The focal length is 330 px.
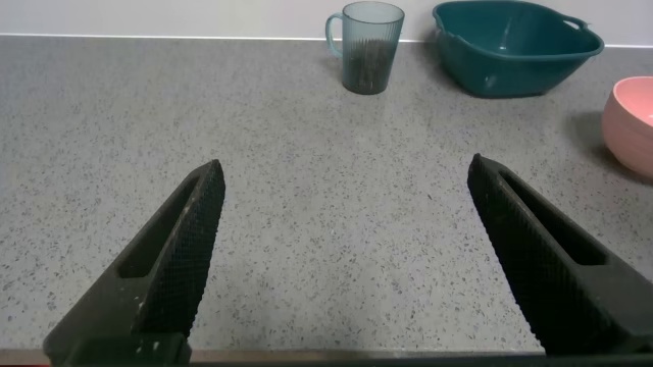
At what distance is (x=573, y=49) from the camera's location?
485mm

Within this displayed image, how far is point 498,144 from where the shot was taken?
42.1 cm

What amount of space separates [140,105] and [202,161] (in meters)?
0.17

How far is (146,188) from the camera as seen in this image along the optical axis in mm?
359

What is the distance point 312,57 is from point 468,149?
0.32 m

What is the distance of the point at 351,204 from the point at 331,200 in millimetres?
22

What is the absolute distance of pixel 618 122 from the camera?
14.22 inches

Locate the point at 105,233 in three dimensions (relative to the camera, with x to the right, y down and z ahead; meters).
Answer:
(-0.207, 0.050, 0.315)

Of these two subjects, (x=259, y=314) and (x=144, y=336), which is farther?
(x=259, y=314)

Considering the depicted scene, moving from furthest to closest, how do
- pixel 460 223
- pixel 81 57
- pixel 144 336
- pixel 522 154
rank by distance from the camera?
pixel 81 57 > pixel 522 154 > pixel 460 223 > pixel 144 336

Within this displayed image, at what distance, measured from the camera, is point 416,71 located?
1.816 feet

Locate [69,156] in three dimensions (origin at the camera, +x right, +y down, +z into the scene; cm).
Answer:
(-30.1, -3.1, 39.2)

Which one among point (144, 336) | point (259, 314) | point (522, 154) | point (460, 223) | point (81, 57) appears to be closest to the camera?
point (144, 336)

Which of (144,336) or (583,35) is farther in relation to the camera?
(583,35)

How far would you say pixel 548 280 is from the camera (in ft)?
0.26

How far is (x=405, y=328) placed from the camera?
25.8 centimetres

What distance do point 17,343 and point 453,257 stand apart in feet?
1.17

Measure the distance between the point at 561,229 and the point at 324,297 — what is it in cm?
21.5

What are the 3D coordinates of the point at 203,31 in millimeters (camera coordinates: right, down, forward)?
(-224, -291, 630)

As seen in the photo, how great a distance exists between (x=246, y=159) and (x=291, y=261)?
5.96 inches

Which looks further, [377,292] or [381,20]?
[381,20]

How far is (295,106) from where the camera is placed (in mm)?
476

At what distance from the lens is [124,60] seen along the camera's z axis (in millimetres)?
569
